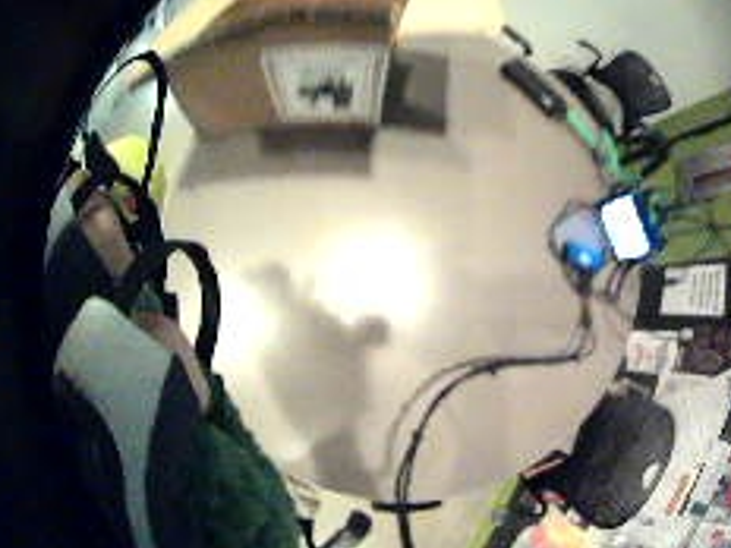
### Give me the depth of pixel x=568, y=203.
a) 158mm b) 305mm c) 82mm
b

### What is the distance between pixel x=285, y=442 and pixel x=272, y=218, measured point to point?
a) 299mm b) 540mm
a

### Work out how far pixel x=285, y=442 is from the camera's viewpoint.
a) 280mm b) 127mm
a

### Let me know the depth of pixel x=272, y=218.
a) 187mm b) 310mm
b

